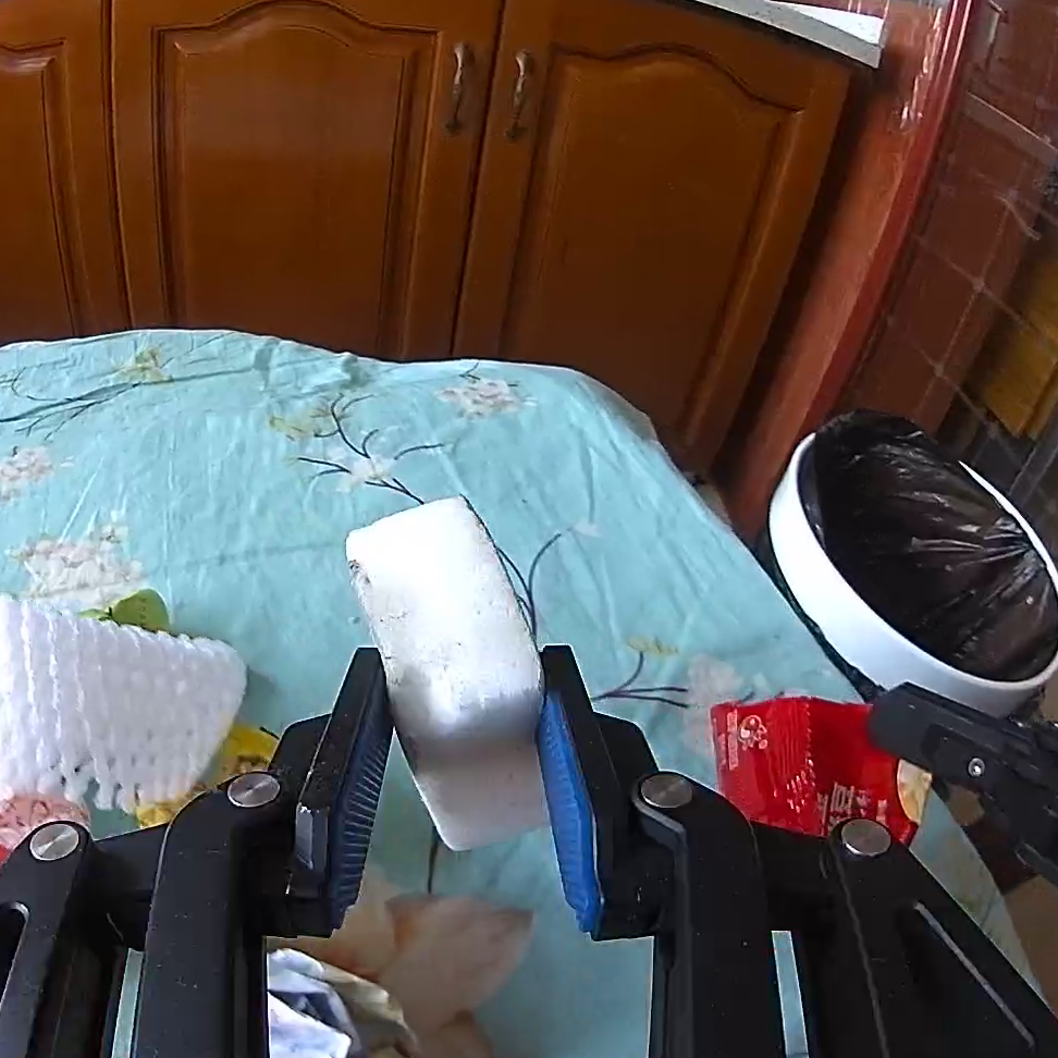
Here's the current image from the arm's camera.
Give me the width of the white foam block seen at (448,628), please. Reply in plain English.
Answer:
The white foam block seen at (448,628) is roughly 1.0 in across.
As seen in the photo, which lies farther from the camera: the red carton seen at (800,766) or the white foam block seen at (448,628)? Reply in plain English.
Answer:
In terms of distance to the camera, between the red carton seen at (800,766) and the white foam block seen at (448,628) the larger belongs to the red carton.
